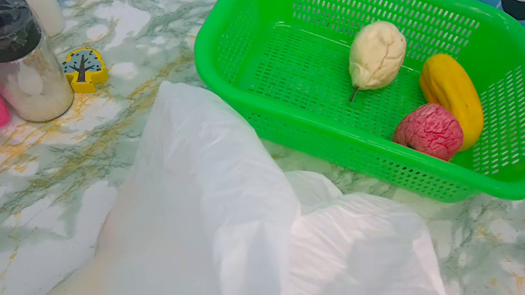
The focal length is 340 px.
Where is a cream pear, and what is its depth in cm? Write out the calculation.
Location: (378, 56)
Edges: (349, 61), (403, 61)
Span in the image = 403 - 349 = 54 px
True span: about 6.6 cm
Distance = focal length * true span / span in the image = 340 * 6.6 / 54 = 41.6 cm
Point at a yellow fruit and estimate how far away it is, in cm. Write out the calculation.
Location: (451, 98)
Edges: (429, 57), (479, 139)
Span in the image = sqrt((479 - 429)^2 + (139 - 57)^2) = 96 px
True span: about 12.0 cm
Distance = focal length * true span / span in the image = 340 * 12.0 / 96 = 42.5 cm
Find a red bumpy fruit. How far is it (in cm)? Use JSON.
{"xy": [429, 131], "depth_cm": 37.4}
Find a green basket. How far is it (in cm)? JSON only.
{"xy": [211, 48], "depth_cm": 34.6}
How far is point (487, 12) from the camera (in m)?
0.434
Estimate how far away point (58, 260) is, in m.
0.326
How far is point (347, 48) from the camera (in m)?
0.504
